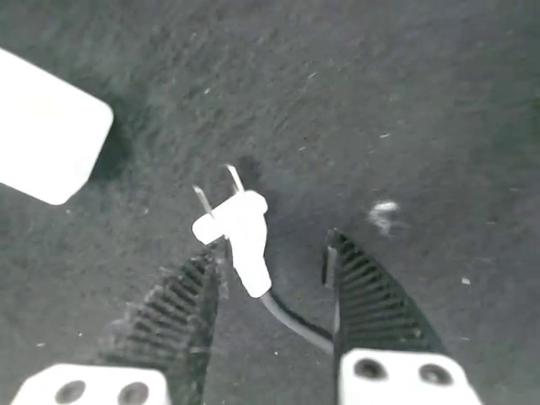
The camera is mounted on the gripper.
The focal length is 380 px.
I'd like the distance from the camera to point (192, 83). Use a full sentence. Seen from the camera, point (192, 83) lies at a depth of 4.7 in.
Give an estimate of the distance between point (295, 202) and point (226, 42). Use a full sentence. The actual distance between point (295, 202) and point (226, 42) is close to 2.3 in.
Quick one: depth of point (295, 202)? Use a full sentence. Relative to the camera, point (295, 202) sits at a depth of 5.4 in.
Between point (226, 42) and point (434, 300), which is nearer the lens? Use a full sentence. When point (434, 300) and point (226, 42) are compared by distance to the camera, the closer is point (226, 42).
